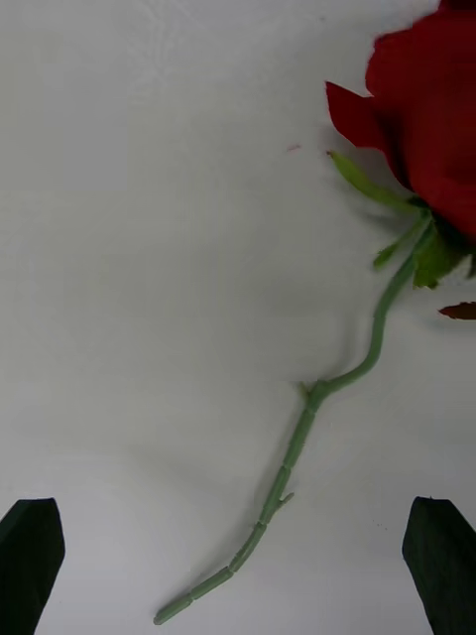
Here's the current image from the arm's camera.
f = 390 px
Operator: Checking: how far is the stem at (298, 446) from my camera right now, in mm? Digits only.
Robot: 176
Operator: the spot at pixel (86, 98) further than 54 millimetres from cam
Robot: yes
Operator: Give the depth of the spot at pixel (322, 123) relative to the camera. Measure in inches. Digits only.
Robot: 5.1
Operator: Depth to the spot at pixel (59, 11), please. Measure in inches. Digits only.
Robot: 4.7
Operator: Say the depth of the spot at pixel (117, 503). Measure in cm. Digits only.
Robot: 18.8
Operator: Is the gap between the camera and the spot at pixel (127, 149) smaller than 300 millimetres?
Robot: yes
